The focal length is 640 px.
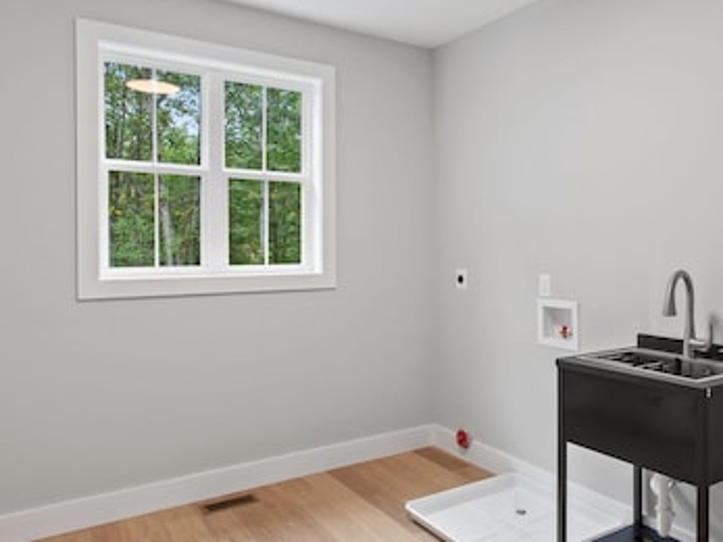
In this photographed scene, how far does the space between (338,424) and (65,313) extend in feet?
5.01

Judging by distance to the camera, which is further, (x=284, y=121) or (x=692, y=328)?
(x=284, y=121)

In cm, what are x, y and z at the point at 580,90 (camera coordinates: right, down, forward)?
(103, -85, 286)

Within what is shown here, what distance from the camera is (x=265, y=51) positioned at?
3455 millimetres

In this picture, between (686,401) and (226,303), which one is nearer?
(686,401)

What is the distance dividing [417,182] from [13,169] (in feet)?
6.85

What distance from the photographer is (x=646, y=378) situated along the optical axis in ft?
6.53

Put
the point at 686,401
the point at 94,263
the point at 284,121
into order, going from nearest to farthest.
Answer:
the point at 686,401 < the point at 94,263 < the point at 284,121

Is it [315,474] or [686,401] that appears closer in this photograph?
[686,401]

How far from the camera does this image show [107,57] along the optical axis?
319 cm

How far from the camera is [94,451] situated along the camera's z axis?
3.12 m

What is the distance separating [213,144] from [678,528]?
284cm

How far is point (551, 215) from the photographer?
3061 mm

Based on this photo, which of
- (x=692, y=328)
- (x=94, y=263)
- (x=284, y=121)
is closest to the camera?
(x=692, y=328)

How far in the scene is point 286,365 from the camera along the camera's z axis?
3.58 metres

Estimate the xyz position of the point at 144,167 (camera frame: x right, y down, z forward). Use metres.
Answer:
(-1.04, -0.51, 3.29)

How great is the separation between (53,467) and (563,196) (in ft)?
8.60

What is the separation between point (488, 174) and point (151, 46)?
71.4 inches

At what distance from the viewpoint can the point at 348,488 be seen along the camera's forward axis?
3.39m

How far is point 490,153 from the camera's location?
11.4 feet

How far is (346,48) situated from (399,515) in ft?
8.33

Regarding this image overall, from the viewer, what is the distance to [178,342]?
3296 millimetres

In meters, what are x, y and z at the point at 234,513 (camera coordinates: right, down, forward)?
(-0.58, 1.14, 3.16)
